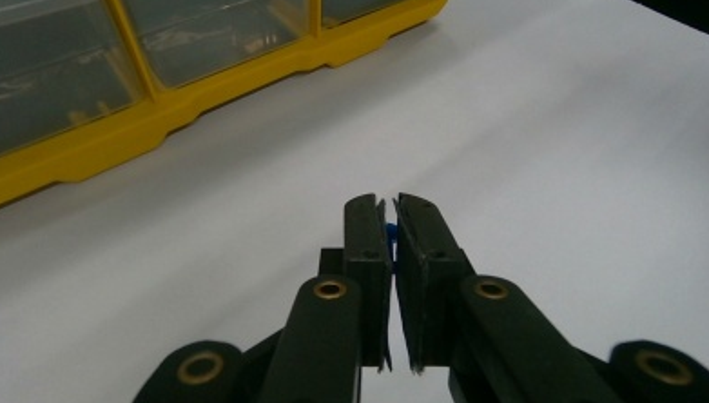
### In terms of distance from the camera, does the spot at (572, 193) exceed the spot at (564, 393)?
Options: Yes | No
Yes

### Of the spot at (158, 256) and the spot at (505, 293), is the latter farther from the camera?
Options: No | Yes
No

### Find the real distance, not the image one, between the spot at (505, 293) and the spot at (564, 393).
Options: 3.4 cm | 2.3 cm
2.3 cm

### Report the depth value at the spot at (535, 31).
Options: 59.3 cm | 36.3 cm | 158.4 cm | 96.9 cm
36.3 cm

### Tell me if the spot at (624, 26) is nearer to the camera than 20 cm.
Options: No | Yes
No

### For the log: distance between the spot at (572, 193) and the spot at (675, 133)?
Options: 6.2 cm | 11.7 cm
11.7 cm

### How far back from the lens is the spot at (675, 133)?
Options: 16.0 cm | 29.4 cm
29.4 cm

### Tell me how far it is between the spot at (158, 256) and the spot at (624, 26).
Options: 44.7 cm | 455.2 cm | 96.8 cm | 210.0 cm
44.7 cm

